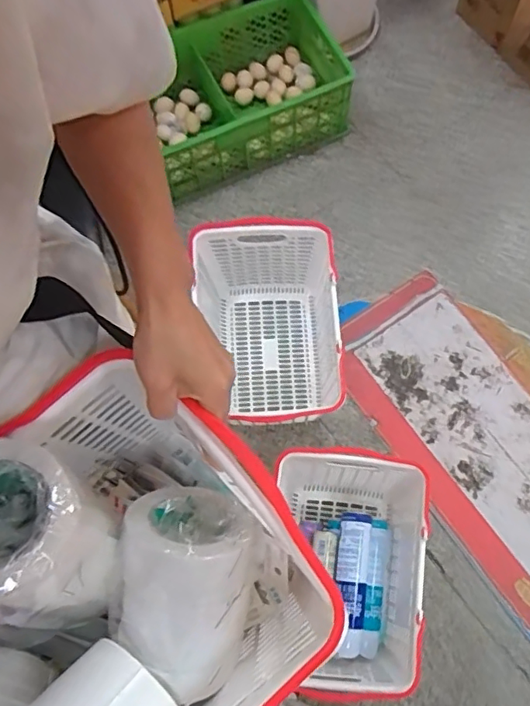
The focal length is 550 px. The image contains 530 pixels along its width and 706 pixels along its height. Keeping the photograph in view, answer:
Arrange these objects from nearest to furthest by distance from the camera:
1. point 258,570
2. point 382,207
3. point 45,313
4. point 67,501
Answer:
point 67,501, point 45,313, point 258,570, point 382,207

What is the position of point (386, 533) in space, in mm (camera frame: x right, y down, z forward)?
(265, 397, 1131)

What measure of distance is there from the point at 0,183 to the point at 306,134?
55.42 inches

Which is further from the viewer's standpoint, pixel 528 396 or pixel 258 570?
pixel 528 396

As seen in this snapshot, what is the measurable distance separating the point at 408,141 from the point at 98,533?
1.463 meters

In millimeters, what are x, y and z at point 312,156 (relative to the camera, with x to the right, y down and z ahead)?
(142, -520, 1584)

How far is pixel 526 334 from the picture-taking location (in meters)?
1.385

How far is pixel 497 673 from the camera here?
3.584 ft

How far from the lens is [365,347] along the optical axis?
1395mm

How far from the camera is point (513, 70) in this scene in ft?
5.529

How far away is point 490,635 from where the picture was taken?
1123 millimetres

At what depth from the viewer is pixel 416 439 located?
4.281 feet

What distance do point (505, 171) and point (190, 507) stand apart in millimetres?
1421

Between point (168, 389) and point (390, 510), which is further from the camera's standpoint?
point (390, 510)

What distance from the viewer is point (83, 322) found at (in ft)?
1.645

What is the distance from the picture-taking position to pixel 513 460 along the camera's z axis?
1269 mm

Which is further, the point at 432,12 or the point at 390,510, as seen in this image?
the point at 432,12

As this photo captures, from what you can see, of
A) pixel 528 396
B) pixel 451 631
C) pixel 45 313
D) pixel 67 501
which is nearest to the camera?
pixel 67 501

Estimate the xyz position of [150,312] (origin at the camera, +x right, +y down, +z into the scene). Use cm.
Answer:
(-8.0, -2.5, 42.3)

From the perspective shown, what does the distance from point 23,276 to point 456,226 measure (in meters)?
1.372

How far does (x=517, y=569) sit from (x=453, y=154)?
113.6 cm

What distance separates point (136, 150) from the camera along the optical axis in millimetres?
408

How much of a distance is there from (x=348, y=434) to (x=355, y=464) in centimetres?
23.1
